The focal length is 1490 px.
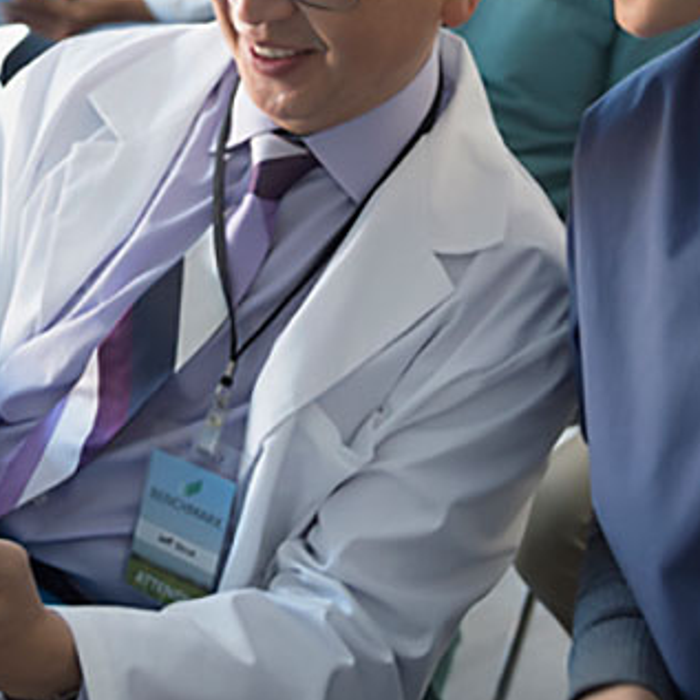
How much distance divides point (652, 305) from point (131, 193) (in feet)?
2.08

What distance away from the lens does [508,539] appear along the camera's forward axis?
138cm

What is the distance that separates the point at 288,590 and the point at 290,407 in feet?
0.51

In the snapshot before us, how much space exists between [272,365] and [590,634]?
1.24ft

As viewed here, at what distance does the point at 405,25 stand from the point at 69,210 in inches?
15.7

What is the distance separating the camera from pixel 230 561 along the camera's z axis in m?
1.34

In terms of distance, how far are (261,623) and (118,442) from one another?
0.91 ft

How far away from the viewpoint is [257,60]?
142cm

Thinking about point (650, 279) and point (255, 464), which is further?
point (255, 464)

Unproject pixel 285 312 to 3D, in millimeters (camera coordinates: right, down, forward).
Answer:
(-61, -36, 1443)

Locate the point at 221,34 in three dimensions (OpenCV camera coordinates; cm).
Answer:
(-13, -33, 157)

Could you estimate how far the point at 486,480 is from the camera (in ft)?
4.34

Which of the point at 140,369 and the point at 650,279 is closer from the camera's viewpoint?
the point at 650,279

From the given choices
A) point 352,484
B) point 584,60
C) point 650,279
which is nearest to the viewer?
point 650,279

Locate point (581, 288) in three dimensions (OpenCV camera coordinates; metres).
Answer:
(0.19, -0.05, 1.19)

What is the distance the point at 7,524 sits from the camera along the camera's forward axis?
1.47 meters

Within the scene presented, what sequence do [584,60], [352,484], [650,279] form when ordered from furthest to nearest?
[584,60]
[352,484]
[650,279]

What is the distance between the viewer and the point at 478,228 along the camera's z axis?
1.39 m

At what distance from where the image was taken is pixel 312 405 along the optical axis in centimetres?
135

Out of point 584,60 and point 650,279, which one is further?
point 584,60

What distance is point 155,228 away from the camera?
151 cm

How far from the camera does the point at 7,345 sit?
1560 mm

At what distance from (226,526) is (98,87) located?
527 millimetres
